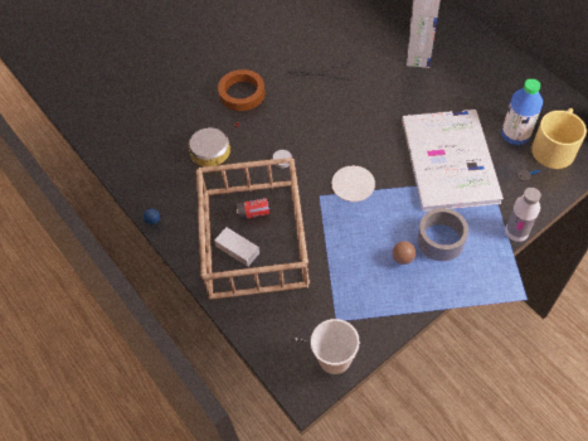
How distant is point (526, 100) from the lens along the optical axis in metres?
1.380

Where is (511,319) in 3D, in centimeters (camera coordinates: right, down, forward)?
(71.7, 32.6, 226.0)

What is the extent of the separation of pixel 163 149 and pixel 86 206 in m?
1.167

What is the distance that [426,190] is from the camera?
1.405 m

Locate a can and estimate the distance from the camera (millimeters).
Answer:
[209, 148], 1470 millimeters

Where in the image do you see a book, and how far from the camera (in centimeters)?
[451, 160], 144.3 centimeters

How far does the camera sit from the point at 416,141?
1.474 m

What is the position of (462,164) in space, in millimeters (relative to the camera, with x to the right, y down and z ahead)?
(354, -117, 1436)

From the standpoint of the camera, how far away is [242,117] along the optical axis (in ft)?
5.106

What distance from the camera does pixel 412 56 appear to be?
1590mm

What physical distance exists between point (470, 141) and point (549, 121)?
173 mm

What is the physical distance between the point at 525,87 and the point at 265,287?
655 millimetres

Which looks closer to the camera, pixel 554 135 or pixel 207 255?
pixel 207 255

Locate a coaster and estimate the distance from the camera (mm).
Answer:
[353, 184], 1439 mm

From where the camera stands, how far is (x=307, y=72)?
161.7cm

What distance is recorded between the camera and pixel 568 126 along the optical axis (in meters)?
1.446

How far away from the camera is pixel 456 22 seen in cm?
169.2

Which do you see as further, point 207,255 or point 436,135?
point 436,135

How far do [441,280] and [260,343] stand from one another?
0.362 metres
